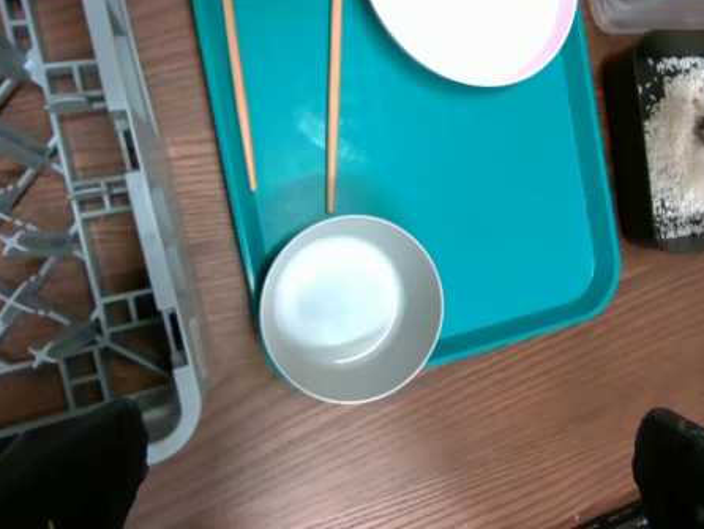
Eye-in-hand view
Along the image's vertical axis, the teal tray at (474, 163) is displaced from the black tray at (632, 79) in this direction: down.
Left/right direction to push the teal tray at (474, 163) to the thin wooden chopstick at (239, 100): left.
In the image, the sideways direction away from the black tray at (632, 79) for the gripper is left.
